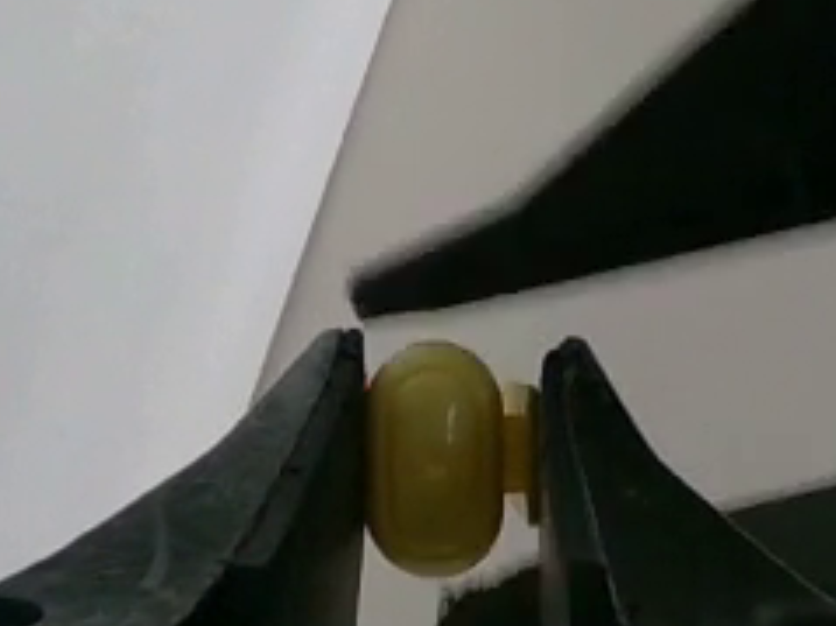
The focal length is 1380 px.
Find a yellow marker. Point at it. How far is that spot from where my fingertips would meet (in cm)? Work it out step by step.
Where the fingertips would meet: pixel (452, 362), depth ~ 14.9 cm
Yellow marker: pixel (449, 431), depth ~ 11.6 cm
Ahead = object depth - fingertip depth = 11.6 - 14.9 = -3.3 cm
Right of the fingertips ~ 0.1 cm
Down from the fingertips ~ 0.2 cm
Total distance = sqrt(ahead**2 + right**2 + down**2) = sqrt((-3.3)**2 + 0.1**2 + 0.2**2) = 3.3 cm
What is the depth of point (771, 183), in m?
0.113
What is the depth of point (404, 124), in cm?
65.3
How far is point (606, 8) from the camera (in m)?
0.653
